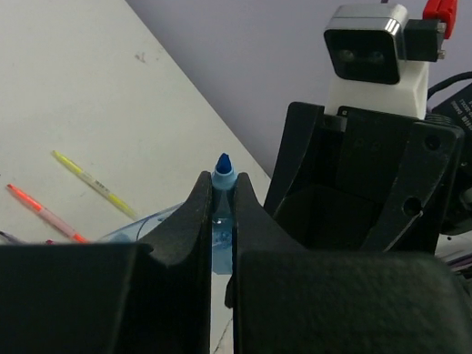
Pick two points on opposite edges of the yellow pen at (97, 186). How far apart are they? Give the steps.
Actual span ≈ 14.1 cm
Opposite edges: (53, 151), (136, 217)
Apparent span = √((136 - 53)² + (217 - 151)²) = 106 px
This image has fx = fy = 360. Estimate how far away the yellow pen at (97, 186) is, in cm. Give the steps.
Distance = focal length · actual span / apparent span = 360 · 14.1 / 106 = 47.9 cm
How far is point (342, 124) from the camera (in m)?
0.211
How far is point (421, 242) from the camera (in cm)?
17.2
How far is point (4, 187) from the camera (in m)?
0.397
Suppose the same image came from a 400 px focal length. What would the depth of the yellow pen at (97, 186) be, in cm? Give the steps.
Distance = focal length · actual span / apparent span = 400 · 14.1 / 106 = 53.2 cm
